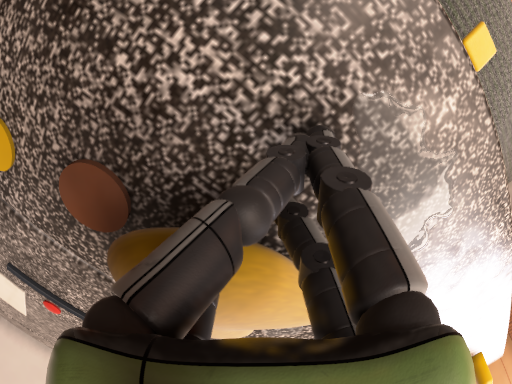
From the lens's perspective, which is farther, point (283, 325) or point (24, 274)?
point (24, 274)

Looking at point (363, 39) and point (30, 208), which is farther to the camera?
point (30, 208)

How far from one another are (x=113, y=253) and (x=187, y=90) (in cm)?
10.0

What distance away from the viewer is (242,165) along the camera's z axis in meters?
0.15

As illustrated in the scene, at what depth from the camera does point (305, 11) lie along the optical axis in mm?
100

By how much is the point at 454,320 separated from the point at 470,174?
1.111 ft

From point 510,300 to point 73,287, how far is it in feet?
2.58

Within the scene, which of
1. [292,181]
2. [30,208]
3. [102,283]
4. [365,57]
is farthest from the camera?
[102,283]

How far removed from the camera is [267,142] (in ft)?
0.46

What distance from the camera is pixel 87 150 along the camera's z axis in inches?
5.45

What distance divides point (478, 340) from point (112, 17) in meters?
0.98

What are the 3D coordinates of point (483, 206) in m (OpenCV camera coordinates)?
(0.208, 0.013, 0.169)

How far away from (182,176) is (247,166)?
0.04 meters

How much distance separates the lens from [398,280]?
0.04 m

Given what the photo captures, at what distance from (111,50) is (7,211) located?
204 millimetres

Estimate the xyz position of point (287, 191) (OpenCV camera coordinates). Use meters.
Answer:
(0.011, 0.000, 0.087)

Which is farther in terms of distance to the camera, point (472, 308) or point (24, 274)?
point (472, 308)

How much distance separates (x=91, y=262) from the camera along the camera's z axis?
0.20m

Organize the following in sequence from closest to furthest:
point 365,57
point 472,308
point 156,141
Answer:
point 365,57, point 156,141, point 472,308

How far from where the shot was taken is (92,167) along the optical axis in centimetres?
14.0

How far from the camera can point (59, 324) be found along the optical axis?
0.31 m

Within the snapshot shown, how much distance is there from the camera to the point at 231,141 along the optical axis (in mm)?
139

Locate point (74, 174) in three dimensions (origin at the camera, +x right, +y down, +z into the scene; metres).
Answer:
(-0.122, -0.012, 0.142)
